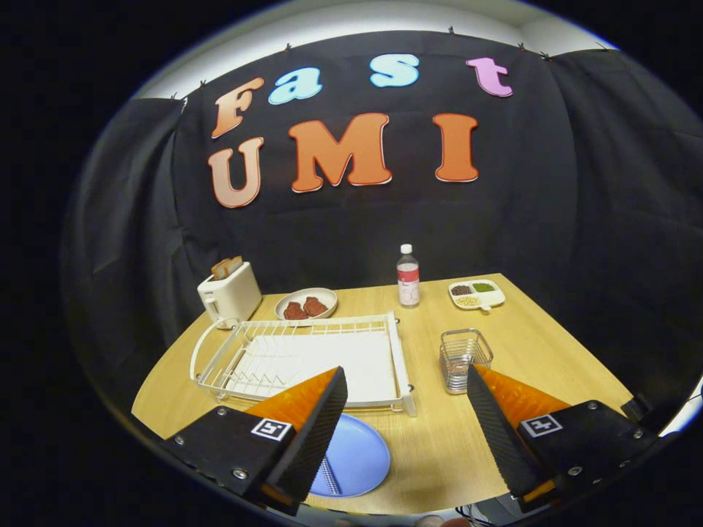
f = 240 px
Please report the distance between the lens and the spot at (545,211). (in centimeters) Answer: Approximately 65.7 centimeters.
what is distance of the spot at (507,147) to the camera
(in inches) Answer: About 24.6 inches.
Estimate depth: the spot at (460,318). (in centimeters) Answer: 54.3 centimeters, roughly.
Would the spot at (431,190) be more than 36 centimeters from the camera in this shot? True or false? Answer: True.
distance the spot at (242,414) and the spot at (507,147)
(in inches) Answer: 38.4 inches or so.
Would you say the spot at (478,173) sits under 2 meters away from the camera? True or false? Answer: True.
